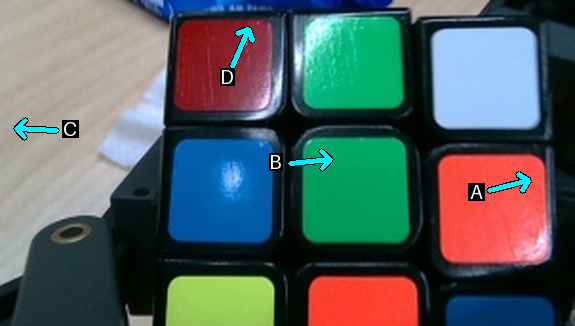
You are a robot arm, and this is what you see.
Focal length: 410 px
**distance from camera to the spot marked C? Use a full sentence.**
The range from the camera to the spot marked C is 0.188m.

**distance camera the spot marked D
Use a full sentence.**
Relative to the camera, the spot marked D sits at a depth of 0.071m.

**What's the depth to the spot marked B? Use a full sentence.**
By my estimate, the spot marked B is 0.069m from the camera.

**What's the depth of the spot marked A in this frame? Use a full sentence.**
In camera coordinates, the spot marked A has a depth of 0.066m.

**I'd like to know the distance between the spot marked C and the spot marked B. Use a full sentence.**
The vector from the spot marked C to the spot marked B has a length of 0.178m.

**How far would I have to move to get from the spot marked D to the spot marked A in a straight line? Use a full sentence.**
A string stretched from the spot marked D to the spot marked A would measure 0.053m.

